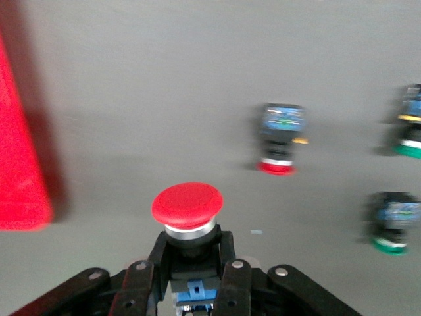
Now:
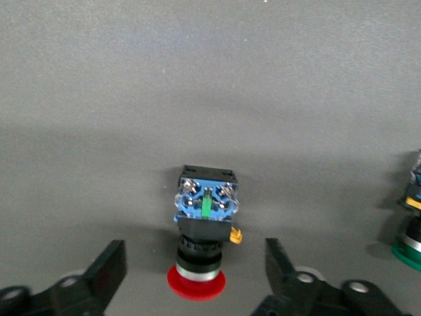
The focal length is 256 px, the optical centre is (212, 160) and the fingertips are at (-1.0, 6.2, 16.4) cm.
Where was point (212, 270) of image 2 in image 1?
[289, 159]
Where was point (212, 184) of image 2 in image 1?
[288, 110]
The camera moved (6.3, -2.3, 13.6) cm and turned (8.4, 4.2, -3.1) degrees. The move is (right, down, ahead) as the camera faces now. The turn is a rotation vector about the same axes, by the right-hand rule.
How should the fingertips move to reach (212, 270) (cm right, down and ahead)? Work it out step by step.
Match in image 1: (289, 159)
Lens distortion: small
Without the rotation = (289, 159) rotated by (-8.4, -4.2, 3.1) degrees = (269, 200)
Parallax in y = 200 - 270 = -70 px
Pixels from centre = 200 - 160 = 40 px
Depth = (focal length * move down - pixels from centre * move ahead) / parallax = (256 * (-2.3) - 40 * 13.6) / (-70) = (-588.8 - 544) / (-70) = -1132.8 / (-70) = 16.2 cm
Right of the camera = (x - centre x) * depth / focal length = (212 - 212) * 16.2 / 256 = 0.0 cm
Down from the camera = (y - centre y) * depth / focal length = (270 - 160) * 16.2 / 256 = 7.0 cm
Offset = (right, down, depth) - fingertips = (0.0, 7.0, 16.2) - (-1.0, 6.2, 16.4) = (1.0, 0.8, -0.2) cm
If I closed now, would that point be between the fingertips? yes
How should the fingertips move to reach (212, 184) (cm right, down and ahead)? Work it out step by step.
Match in image 1: (288, 110)
Lens distortion: small
Without the rotation = (288, 110) rotated by (-8.4, -4.2, 3.1) degrees = (268, 152)
Parallax in x = 268 - 212 = 56 px
Pixels from centre = 268 - 212 = 56 px
Depth = (focal length * move right - pixels from centre * move ahead) / parallax = (256 * 6.3 - 56 * 13.6) / 56 = (1612.8 - 761.6) / 56 = 851.2 / 56 = 15.2 cm
Right of the camera = (x - centre x) * depth / focal length = (212 - 212) * 15.2 / 256 = 0.0 cm
Down from the camera = (y - centre y) * depth / focal length = (184 - 160) * 15.2 / 256 = 1.4 cm
Offset = (right, down, depth) - fingertips = (0.0, 1.4, 15.2) - (-1.0, 6.2, 16.4) = (1.0, -4.8, -1.2) cm
If I closed now, would that point be between the fingertips? no
